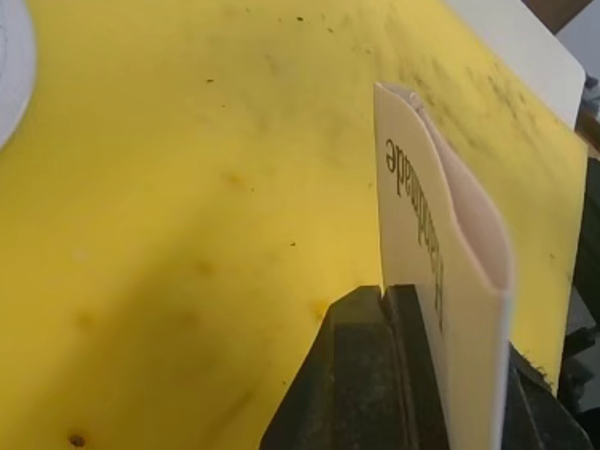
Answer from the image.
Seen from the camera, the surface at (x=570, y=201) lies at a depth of 0.300 m.
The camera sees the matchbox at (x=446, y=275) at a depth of 0.064 m.
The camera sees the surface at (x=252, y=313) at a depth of 0.146 m.
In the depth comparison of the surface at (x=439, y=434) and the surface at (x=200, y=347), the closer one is the surface at (x=439, y=434).
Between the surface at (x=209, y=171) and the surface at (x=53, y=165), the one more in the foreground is the surface at (x=53, y=165).
